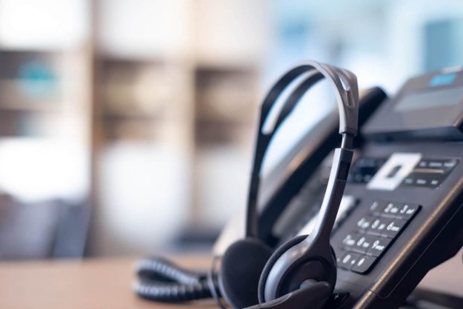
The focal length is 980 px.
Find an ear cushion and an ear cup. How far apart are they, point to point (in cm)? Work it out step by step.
Ear cushion: pixel (242, 271), depth ≈ 69.8 cm
Ear cup: pixel (296, 278), depth ≈ 63.7 cm
Gap across the image ≈ 3.6 cm
Depth gap = 69.8 − 63.7 = 6.1 cm
Distance = √(gap across the image² + depth gap²) = √(3.6² + 6.1²) = 7.1 cm
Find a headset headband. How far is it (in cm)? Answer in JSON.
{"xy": [281, 113], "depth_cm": 76.5}
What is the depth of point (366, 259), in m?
0.668
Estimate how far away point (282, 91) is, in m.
0.758
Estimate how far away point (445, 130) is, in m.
0.705
